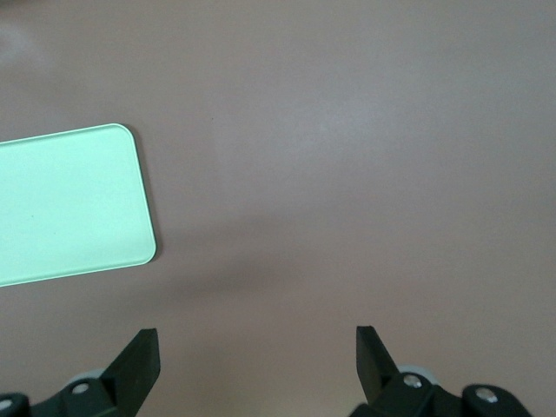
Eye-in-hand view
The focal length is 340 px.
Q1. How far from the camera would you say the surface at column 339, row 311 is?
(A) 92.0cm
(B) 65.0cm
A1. (B)

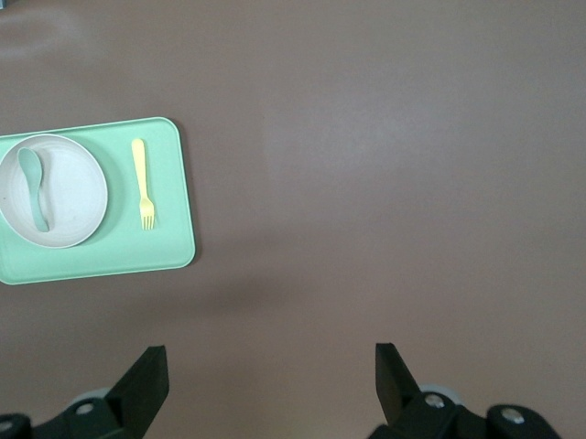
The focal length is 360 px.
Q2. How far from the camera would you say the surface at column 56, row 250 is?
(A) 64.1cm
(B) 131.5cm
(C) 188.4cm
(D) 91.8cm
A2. (A)

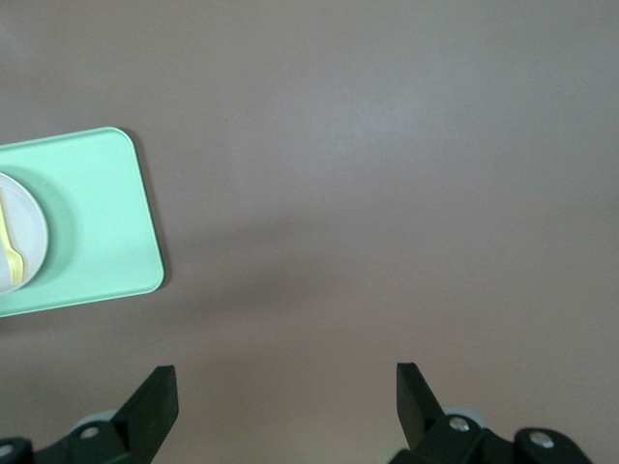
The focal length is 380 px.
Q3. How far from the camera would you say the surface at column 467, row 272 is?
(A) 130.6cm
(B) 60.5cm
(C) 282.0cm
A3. (B)

